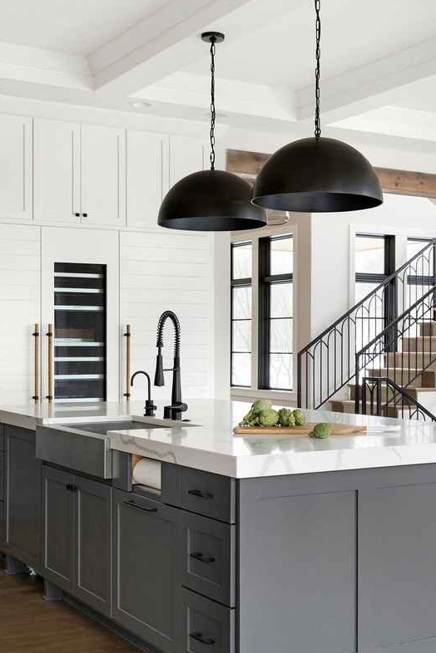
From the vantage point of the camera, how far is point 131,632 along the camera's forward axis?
147 inches

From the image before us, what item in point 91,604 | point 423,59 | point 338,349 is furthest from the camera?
point 338,349

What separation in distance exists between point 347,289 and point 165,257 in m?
4.51

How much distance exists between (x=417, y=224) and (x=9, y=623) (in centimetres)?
864

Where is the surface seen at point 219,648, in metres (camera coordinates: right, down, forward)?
(0.00, 1.08, 2.99)

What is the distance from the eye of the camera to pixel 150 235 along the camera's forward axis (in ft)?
22.8

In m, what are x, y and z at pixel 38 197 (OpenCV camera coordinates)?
(-1.27, -0.91, 6.51)

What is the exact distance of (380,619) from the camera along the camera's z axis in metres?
3.16

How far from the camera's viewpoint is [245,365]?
12.3 meters

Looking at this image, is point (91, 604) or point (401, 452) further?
point (91, 604)

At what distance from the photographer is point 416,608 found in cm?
324

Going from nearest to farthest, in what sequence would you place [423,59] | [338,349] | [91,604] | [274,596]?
[274,596] → [91,604] → [423,59] → [338,349]

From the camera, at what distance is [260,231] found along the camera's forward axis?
1177 centimetres

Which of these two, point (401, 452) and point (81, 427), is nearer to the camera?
point (401, 452)

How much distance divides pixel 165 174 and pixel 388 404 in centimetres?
391

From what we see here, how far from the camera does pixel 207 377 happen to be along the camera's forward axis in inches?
281

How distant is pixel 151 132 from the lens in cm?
689

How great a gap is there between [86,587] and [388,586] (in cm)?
147

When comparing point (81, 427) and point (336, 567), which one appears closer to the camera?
point (336, 567)

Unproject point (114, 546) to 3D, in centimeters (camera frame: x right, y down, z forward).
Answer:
(-43, 92, 376)

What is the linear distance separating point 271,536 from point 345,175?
135 centimetres

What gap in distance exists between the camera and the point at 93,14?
5263 mm

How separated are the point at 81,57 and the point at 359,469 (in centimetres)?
396
